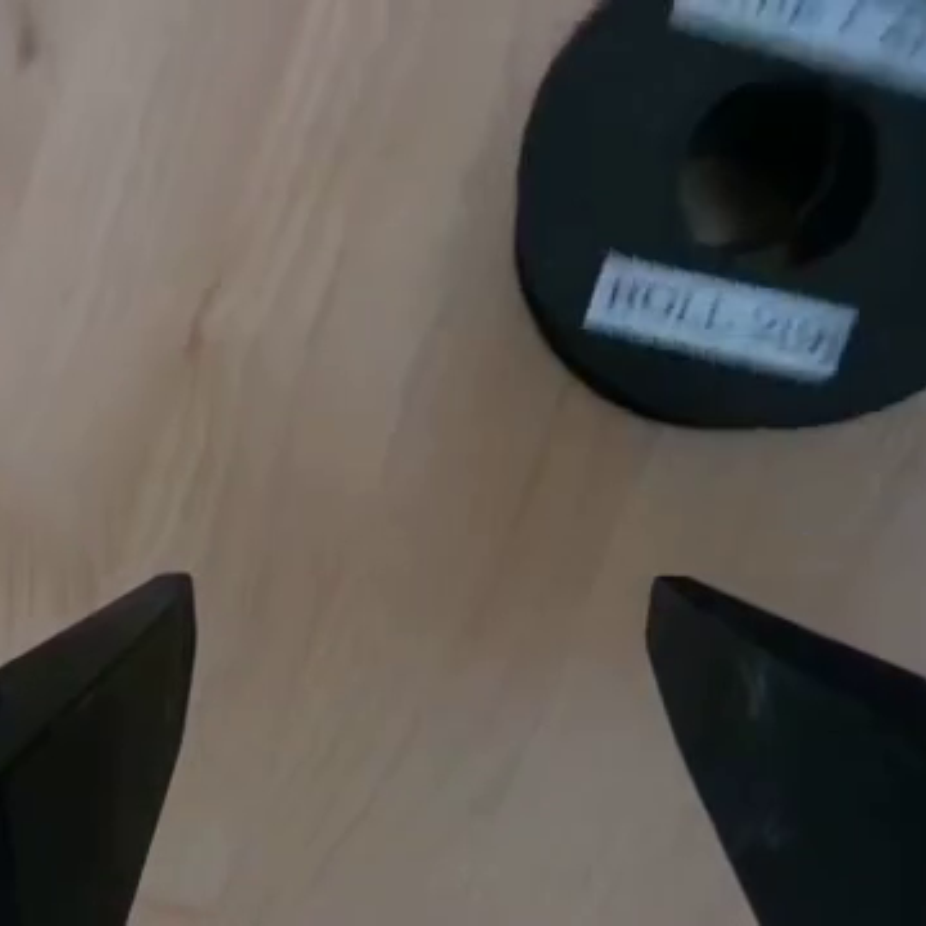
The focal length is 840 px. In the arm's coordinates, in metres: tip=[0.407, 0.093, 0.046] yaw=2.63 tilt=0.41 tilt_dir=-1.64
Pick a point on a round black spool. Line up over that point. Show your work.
Round black spool: pixel (891, 222)
Going straight down, the gripper lands at: (449, 580)
Gap right in the image: about 0.059 m
Gap up in the image: about 0.052 m
Image right, in the arm's axes = (cos(yaw), sin(yaw)) = (cos(2.63), sin(2.63)) = (-0.872, 0.490)
Image up, in the arm's axes = (-sin(yaw), cos(yaw)) = (-0.490, -0.872)
Move = gap right * image right + gap up * image up = 0.059 * (-0.872, 0.490) + 0.052 * (-0.490, -0.872) = (-0.077, -0.016) m
New position = tip + move = (0.407, 0.093) + (-0.077, -0.016) = (0.330, 0.077) m
Distance to move = sqrt((-0.077)^2 + (-0.016)^2) = 0.079 m
Lined up to begin with (within 0.02 m)? 0.079 >= 0.02, so no
